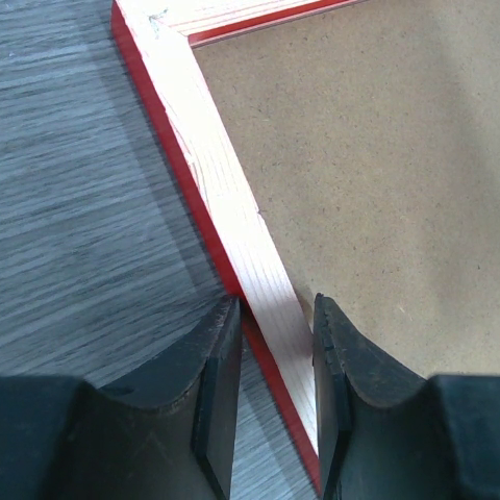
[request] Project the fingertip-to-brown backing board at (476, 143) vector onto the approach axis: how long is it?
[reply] About 7.3 cm.
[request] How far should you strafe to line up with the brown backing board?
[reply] Right by 8.4 cm.
